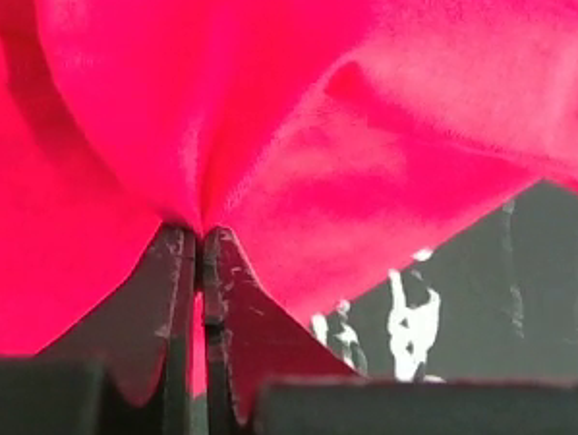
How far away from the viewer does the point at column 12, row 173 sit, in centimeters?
14.9
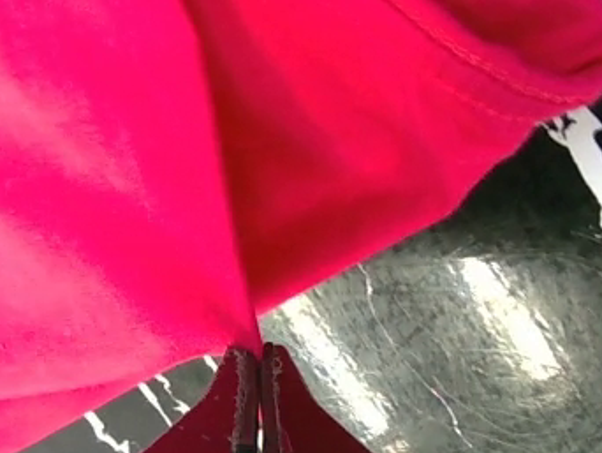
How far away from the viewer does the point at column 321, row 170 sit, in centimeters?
15.4
